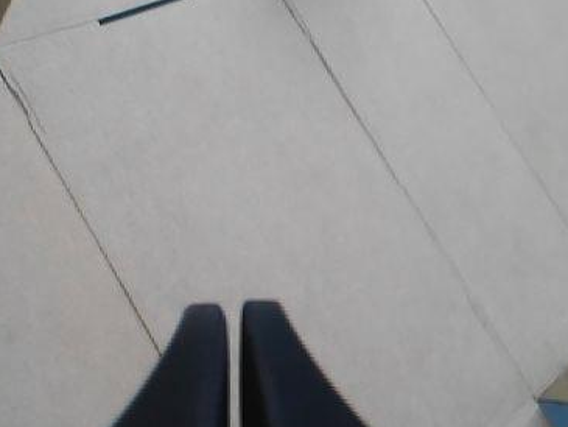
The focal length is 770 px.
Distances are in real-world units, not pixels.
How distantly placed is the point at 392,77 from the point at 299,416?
1.304 feet

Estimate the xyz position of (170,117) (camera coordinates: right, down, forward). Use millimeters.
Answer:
(-55, -47, 369)

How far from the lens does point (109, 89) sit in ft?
1.170

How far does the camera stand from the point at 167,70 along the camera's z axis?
378 millimetres

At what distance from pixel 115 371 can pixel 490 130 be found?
0.294 m

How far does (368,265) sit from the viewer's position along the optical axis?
1.329 ft

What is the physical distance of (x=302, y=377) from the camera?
0.094m

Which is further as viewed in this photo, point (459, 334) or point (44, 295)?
point (459, 334)

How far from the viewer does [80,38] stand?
0.357 m

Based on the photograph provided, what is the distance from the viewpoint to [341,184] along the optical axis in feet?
1.358

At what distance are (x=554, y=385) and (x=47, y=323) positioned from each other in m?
0.283

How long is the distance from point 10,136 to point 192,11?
0.127 m

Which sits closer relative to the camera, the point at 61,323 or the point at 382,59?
the point at 61,323

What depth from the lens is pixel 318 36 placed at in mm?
442

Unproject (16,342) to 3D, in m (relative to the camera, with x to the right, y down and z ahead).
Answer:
(-0.102, 0.049, 0.292)

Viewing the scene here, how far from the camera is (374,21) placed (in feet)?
1.548

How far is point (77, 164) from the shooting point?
0.335 meters

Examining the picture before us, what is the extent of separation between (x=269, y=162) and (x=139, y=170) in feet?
0.240

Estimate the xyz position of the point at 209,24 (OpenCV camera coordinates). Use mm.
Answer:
(-40, -101, 402)

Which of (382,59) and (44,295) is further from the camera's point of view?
(382,59)

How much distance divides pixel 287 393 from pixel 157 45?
0.314m
